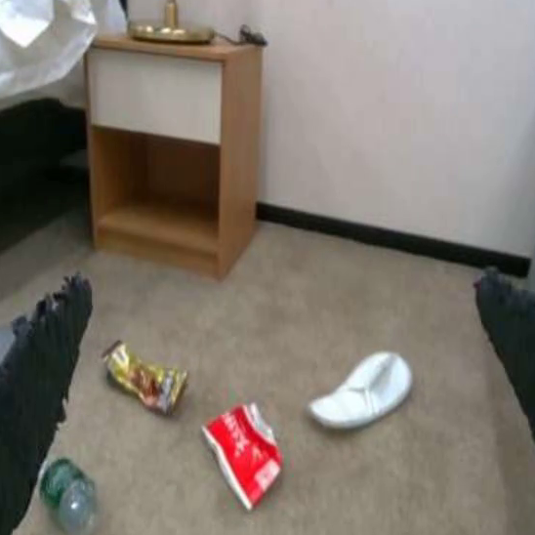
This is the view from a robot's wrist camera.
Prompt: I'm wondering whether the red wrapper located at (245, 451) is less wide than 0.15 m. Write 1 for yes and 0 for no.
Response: 1

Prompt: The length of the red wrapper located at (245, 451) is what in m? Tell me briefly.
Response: 0.147 m or so.

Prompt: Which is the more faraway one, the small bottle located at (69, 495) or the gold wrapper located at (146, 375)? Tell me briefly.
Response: The gold wrapper is the farther one.

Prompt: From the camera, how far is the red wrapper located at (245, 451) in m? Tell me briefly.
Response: 0.789 m or so.

